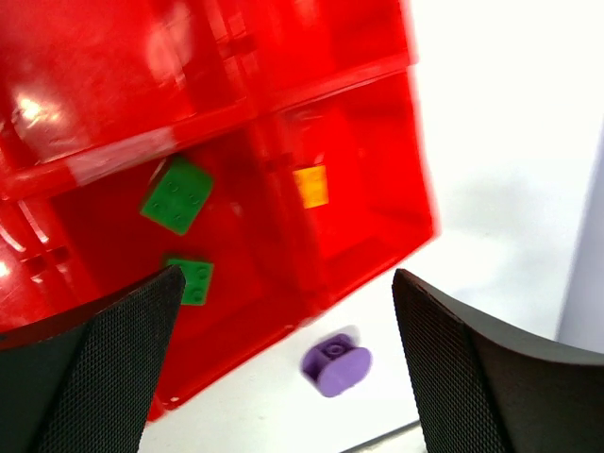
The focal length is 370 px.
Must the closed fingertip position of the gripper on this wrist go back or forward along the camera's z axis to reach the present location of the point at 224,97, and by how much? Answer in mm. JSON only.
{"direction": "forward", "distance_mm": 47}

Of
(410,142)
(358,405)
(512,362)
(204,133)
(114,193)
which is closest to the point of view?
(512,362)

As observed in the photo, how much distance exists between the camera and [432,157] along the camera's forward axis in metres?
0.39

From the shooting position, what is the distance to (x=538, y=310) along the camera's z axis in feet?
1.97

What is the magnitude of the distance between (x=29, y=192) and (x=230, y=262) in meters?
0.16

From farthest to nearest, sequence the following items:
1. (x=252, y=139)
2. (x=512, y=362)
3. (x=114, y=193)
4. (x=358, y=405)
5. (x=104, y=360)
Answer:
1. (x=358, y=405)
2. (x=114, y=193)
3. (x=252, y=139)
4. (x=104, y=360)
5. (x=512, y=362)

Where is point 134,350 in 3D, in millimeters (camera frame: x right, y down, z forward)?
(-48, 35, 106)

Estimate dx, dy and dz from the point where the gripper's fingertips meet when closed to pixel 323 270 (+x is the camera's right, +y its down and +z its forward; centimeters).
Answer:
(2.1, 1.0, 9.4)

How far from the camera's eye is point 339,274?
1.041 feet

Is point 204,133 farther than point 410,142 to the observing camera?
No

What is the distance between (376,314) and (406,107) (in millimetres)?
223

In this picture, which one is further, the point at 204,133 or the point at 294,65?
the point at 294,65

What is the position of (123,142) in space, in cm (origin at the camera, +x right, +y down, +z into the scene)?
(-7.8, -3.8, 16.1)

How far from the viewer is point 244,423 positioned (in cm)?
33.1

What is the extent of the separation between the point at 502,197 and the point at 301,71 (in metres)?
0.34

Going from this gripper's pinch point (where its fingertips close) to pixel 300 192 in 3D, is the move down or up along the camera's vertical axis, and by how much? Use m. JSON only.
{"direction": "up", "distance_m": 0.040}

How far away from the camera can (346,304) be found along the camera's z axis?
0.37 m

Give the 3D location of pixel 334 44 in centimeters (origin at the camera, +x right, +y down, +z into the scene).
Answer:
(2.6, -14.1, 28.1)

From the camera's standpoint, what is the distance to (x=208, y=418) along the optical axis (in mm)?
310

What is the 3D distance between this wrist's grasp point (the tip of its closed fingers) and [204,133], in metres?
0.08

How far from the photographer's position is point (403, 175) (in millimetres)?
290

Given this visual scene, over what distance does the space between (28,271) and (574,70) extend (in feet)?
2.13

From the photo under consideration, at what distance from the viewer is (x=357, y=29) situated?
258 mm

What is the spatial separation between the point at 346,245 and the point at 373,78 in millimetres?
161

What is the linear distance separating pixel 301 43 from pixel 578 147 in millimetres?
508

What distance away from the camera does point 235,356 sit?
266 mm
